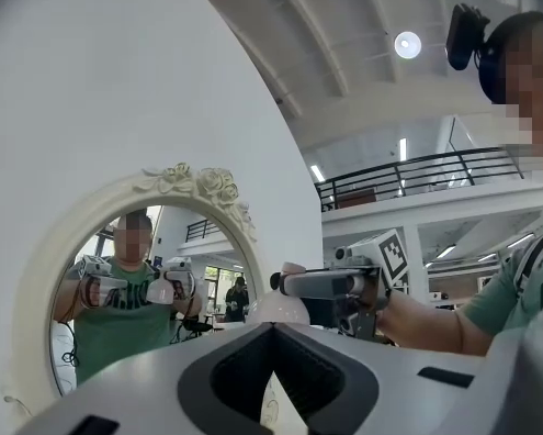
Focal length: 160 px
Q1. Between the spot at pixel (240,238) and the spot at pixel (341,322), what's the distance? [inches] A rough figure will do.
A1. Approx. 10 in.

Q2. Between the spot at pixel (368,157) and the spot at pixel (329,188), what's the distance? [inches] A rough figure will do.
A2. Approx. 89 in.

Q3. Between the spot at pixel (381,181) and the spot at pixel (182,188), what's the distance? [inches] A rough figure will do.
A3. Approx. 144 in.

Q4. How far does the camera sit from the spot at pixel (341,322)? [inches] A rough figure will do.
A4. Approx. 7 in.

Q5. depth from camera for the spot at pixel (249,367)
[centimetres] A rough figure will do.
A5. Approx. 7 cm.

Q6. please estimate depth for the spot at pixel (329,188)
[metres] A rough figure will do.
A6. Approx. 3.40 m.

